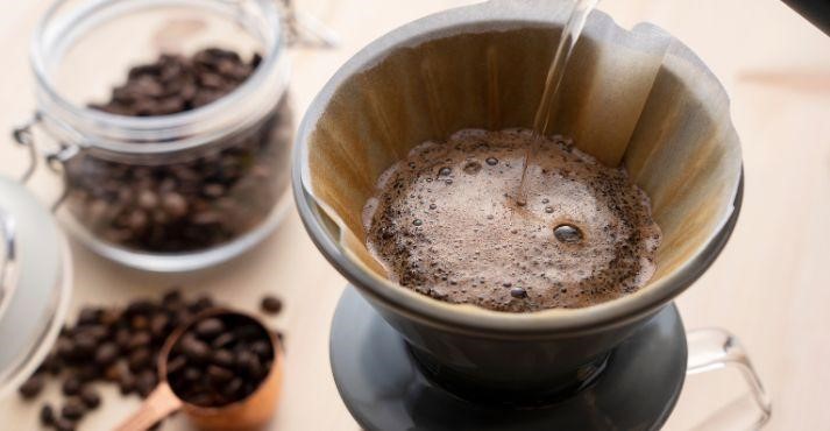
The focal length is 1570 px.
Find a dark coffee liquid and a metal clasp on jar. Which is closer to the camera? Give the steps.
Dark coffee liquid: at (503, 237), depth ≈ 40.9 cm
Metal clasp on jar: at (48, 155), depth ≈ 56.2 cm
Comparison: 40.9 < 56.2
Answer: dark coffee liquid
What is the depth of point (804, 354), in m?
0.537
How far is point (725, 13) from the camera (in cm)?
62.8
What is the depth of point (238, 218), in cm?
57.5
